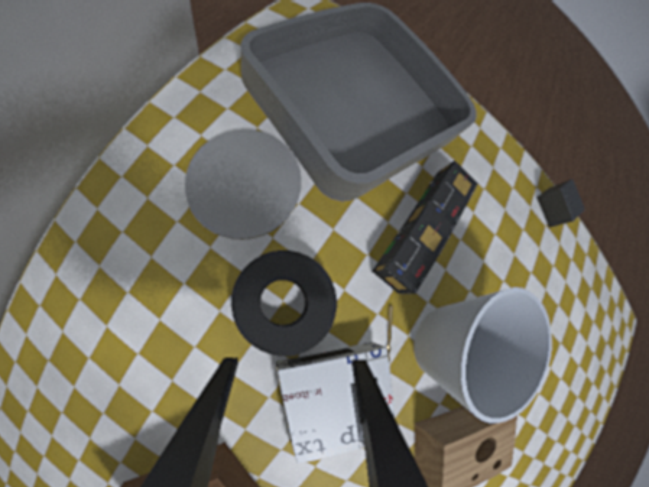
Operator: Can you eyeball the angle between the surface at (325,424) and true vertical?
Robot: about 90°
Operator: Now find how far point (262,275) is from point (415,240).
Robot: about 110 millimeters
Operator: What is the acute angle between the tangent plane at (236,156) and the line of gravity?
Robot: about 90°
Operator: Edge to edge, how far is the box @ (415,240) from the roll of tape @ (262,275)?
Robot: about 36 millimeters
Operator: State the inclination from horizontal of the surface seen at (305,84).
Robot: about 0°
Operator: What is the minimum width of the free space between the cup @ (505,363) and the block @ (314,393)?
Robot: about 30 millimeters
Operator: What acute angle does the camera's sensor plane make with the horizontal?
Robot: about 15°
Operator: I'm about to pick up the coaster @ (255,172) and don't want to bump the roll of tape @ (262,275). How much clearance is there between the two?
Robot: about 15 millimeters
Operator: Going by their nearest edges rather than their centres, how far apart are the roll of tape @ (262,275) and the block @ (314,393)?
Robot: about 6 millimeters
